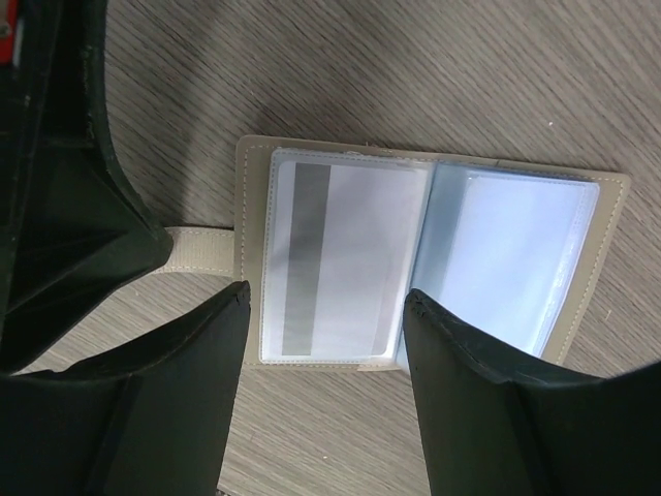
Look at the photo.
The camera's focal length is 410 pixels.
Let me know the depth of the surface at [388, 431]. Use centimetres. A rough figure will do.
Along the camera's viewing axis, the surface at [388, 431] is 22 centimetres out.
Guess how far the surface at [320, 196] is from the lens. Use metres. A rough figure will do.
The surface at [320, 196] has a depth from the camera of 0.15 metres.
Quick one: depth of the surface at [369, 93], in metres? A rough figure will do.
Measured from the camera, the surface at [369, 93] is 0.15 metres away.
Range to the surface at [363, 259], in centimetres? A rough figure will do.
From where the picture was taken, the surface at [363, 259] is about 17 centimetres away.
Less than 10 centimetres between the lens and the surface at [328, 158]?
No
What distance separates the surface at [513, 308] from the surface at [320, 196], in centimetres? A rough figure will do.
The surface at [513, 308] and the surface at [320, 196] sit about 10 centimetres from each other.
